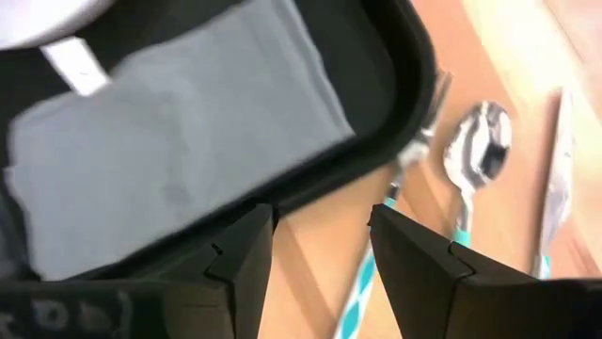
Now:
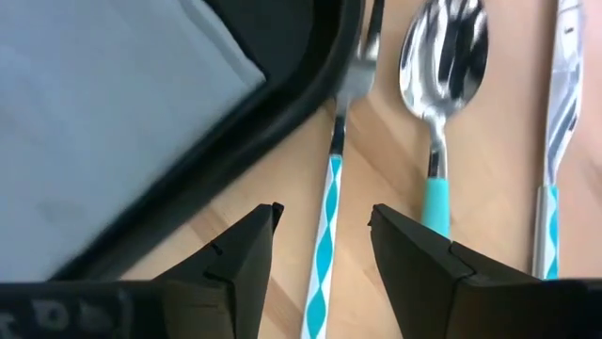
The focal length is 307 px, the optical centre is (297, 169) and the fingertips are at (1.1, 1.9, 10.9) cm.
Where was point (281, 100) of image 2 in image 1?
[364, 152]
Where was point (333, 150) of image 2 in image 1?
[389, 196]
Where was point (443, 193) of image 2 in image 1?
[465, 242]
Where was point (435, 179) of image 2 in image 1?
[459, 230]
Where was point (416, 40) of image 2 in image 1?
[461, 131]
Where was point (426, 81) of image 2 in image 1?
[465, 160]
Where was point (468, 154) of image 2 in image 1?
[487, 219]
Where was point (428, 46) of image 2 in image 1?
[469, 137]
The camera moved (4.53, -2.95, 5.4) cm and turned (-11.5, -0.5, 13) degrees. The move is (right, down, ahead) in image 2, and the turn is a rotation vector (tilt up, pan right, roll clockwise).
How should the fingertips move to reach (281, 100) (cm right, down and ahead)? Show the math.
In image 1: (364, 152)
Lens distortion: small
Corrected for the turn = (364, 152) rotated by (11.5, 0.5, -13) degrees = (356, 73)
Disparity in x = 356 - 281 = 75 px
Pixels from centre = 356 - 297 = 59 px
Depth = (focal length * move right - pixels from centre * move ahead) / disparity = (307 * 4.53 - 59 * 5.4) / 75 = (1390.71 - 318.6) / 75 = 1072.11 / 75 = 14.3 cm
Right of the camera = (x - centre x) * depth / focal length = (281 - 297) * 14.3 / 307 = -0.7 cm
Down from the camera = (y - centre y) * depth / focal length = (100 - 169) * 14.3 / 307 = -3.2 cm
Offset = (right, down, depth) - fingertips = (-0.7, -3.2, 14.3) - (1.1, 1.9, 10.9) = (-1.8, -5.1, 3.4) cm
Between the fingers? no
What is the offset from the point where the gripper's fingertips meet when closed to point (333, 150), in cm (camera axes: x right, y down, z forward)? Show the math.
In image 1: (389, 196)
Lens distortion: small
Corrected for the turn = (389, 196) rotated by (11.5, 0.5, -13) degrees = (390, 113)
Disparity in x = 390 - 333 = 57 px
Pixels from centre = 390 - 297 = 93 px
Depth = (focal length * move right - pixels from centre * move ahead) / disparity = (307 * 4.53 - 93 * 5.4) / 57 = (1390.71 - 502.2) / 57 = 888.51 / 57 = 15.6 cm
Right of the camera = (x - centre x) * depth / focal length = (333 - 297) * 15.6 / 307 = 1.8 cm
Down from the camera = (y - centre y) * depth / focal length = (150 - 169) * 15.6 / 307 = -1.0 cm
Offset = (right, down, depth) - fingertips = (1.8, -1.0, 15.6) - (1.1, 1.9, 10.9) = (0.7, -2.9, 4.7) cm
Between the fingers? no
